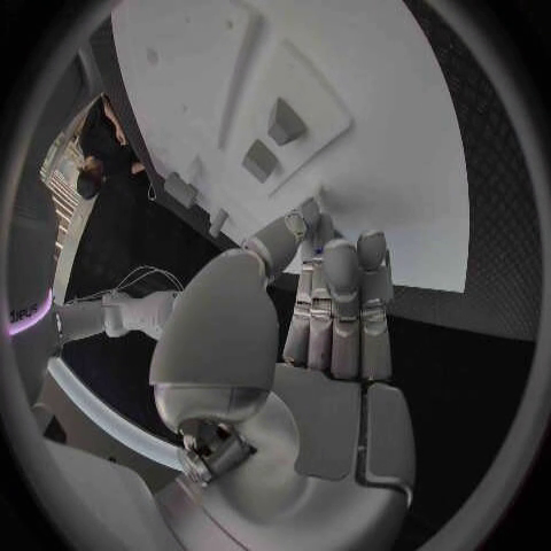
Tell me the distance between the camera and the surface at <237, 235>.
29.8 cm

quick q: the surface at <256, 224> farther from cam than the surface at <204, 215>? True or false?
false

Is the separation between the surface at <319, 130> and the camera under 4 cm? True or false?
false

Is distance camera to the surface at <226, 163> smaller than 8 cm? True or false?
false

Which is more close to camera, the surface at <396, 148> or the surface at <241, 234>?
the surface at <396, 148>

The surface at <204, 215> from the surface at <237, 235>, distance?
11.9 cm

